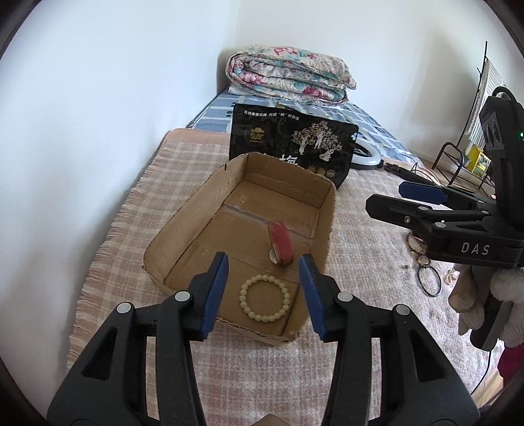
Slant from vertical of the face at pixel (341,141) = 8°
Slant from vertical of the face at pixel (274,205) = 87°
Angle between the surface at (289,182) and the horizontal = 82°
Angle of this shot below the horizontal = 46°
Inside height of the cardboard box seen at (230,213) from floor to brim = 5.6 centimeters
